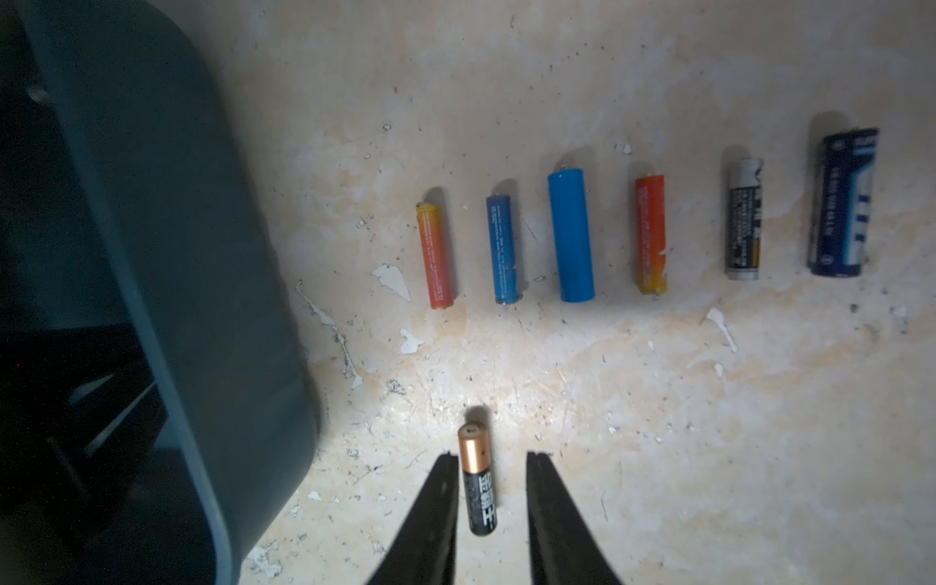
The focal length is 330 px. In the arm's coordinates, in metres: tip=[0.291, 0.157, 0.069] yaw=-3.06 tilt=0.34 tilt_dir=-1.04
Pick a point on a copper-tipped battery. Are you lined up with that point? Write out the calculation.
Copper-tipped battery: pixel (473, 433)
Going straight down, the gripper lands at: (498, 382)
Gap right in the picture ≈ -0.011 m
Gap up in the picture ≈ -0.020 m
Picture right, in the arm's axes = (cos(yaw), sin(yaw)) = (cos(-3.06), sin(-3.06)) = (-0.997, -0.082)
Picture up, in the arm's axes = (-sin(yaw), cos(yaw)) = (0.082, -0.997)
Move = gap right × picture right + gap up × picture up = -0.011 × (-0.997, -0.082) + (-0.020) × (0.082, -0.997) = (0.009, 0.021) m
New position = tip + move = (0.291, 0.157) + (0.009, 0.021) = (0.300, 0.178) m
Distance to move = √(0.009² + 0.021²) = 0.023 m
Lined up (within 0.02 m)? 0.023 ≥ 0.02, so no
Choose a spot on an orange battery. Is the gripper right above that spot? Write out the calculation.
Orange battery: pixel (427, 212)
Going straight down, the gripper lands at: (498, 382)
Gap right in the picture ≈ -0.029 m
Gap up in the picture ≈ 0.072 m
Picture right, in the arm's axes = (cos(yaw), sin(yaw)) = (cos(-3.06), sin(-3.06)) = (-0.997, -0.082)
Picture up, in the arm's axes = (-sin(yaw), cos(yaw)) = (0.082, -0.997)
Move = gap right × picture right + gap up × picture up = -0.029 × (-0.997, -0.082) + 0.072 × (0.082, -0.997) = (0.035, -0.069) m
New position = tip + move = (0.291, 0.157) + (0.035, -0.069) = (0.326, 0.088) m
Distance to move = √(0.035² + (-0.069)²) = 0.077 m
Lined up (within 0.02 m)? 0.077 ≥ 0.02, so no
